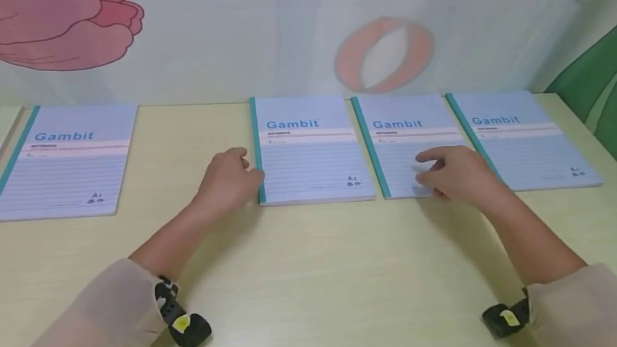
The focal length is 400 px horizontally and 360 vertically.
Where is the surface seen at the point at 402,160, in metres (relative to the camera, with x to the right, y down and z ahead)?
(0.127, -0.019, 0.545)

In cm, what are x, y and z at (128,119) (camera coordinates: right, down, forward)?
(-26.0, -8.7, 55.4)

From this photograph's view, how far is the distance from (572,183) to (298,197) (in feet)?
1.209

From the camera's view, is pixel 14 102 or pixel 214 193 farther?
pixel 14 102

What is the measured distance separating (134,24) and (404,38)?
0.354 metres

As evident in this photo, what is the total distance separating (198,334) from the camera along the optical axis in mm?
359

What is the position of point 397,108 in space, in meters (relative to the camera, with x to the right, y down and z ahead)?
(0.138, -0.113, 0.616)

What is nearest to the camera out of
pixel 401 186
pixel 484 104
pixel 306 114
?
pixel 401 186

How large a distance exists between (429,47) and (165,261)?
46.9 centimetres

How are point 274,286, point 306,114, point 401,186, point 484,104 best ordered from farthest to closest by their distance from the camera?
point 484,104 > point 306,114 > point 401,186 > point 274,286

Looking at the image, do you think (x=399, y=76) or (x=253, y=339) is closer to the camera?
(x=253, y=339)

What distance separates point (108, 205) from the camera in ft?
1.505

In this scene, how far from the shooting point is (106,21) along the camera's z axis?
44.9cm

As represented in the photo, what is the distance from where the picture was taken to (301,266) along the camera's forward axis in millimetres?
431

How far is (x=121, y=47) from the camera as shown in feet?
1.574

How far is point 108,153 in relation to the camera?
507 millimetres

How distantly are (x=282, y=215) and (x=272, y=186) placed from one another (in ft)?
0.139

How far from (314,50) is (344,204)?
26.1cm

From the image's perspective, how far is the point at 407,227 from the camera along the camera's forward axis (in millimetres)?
477

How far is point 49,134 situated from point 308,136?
1.166 ft

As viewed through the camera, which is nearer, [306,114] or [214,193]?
[214,193]

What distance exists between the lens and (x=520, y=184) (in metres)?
0.530

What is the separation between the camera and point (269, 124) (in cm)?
55.7
